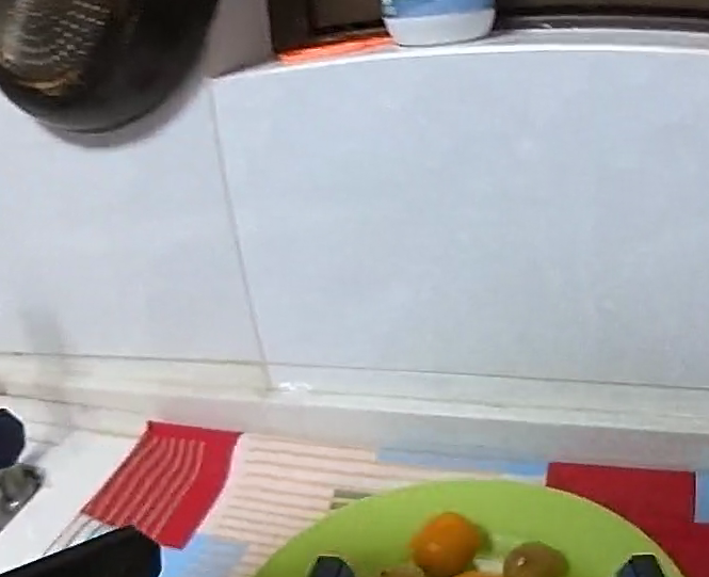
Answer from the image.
Estimate the distance between the camera and the point at [134, 382]. Give it in centimetres.
47.4 cm

Can you tell me whether the point at [624, 398] or the point at [135, 387] is closer to the camera?
the point at [624, 398]

Which is the more distant of the point at [58, 143] and the point at [31, 374]?
the point at [31, 374]

